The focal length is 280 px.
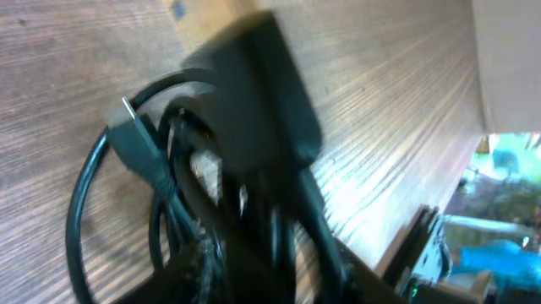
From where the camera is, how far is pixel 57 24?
0.407 ft

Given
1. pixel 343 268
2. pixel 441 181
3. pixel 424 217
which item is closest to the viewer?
pixel 343 268

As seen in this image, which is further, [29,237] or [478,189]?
[478,189]

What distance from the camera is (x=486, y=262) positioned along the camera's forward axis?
47.03 inches

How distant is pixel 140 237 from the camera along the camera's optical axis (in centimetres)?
14.9

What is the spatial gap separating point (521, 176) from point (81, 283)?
240.1 cm

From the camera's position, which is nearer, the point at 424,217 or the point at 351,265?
the point at 351,265

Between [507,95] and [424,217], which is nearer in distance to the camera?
[424,217]

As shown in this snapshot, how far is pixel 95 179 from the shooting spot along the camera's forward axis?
0.443ft

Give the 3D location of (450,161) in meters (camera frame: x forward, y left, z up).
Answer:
(0.477, -0.315, -0.016)

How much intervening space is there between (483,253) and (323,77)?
1.423 m

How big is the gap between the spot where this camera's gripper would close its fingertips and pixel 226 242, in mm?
16

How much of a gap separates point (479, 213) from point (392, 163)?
6.977ft

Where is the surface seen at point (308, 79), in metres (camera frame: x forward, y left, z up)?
(0.235, -0.032, 0.063)

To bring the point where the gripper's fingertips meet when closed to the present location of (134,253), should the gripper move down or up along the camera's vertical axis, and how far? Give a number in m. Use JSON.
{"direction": "down", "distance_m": 0.021}

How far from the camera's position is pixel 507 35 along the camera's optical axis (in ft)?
1.759

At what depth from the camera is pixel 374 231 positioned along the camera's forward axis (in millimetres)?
312

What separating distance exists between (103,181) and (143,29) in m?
0.084

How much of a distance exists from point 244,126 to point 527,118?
2.436 feet

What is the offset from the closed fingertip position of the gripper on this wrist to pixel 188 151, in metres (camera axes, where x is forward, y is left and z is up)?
(0.026, 0.036, 0.034)

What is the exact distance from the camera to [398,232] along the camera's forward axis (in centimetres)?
35.3

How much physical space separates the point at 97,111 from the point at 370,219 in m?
0.278

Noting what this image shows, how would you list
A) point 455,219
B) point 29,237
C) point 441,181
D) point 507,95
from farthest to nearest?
point 455,219 > point 507,95 > point 441,181 > point 29,237

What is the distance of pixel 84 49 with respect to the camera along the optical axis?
0.131 metres

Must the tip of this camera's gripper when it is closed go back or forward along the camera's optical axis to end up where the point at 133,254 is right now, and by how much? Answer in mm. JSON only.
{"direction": "forward", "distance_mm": 52}

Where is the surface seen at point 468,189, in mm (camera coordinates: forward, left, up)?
(1996, -1454, -271)

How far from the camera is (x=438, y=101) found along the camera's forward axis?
435mm
